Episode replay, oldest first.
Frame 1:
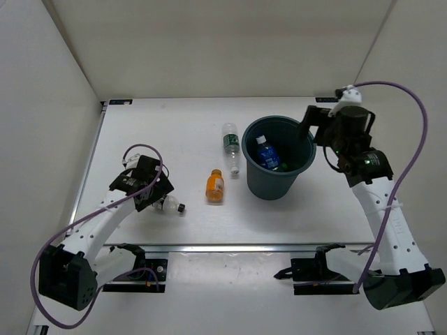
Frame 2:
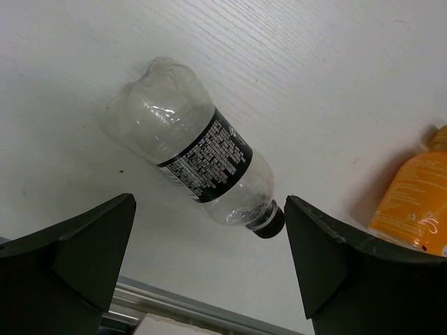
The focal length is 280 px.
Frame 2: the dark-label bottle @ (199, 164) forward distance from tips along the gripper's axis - 2.6 centimeters
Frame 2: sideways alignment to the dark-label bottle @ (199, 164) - left: 0.6 centimeters
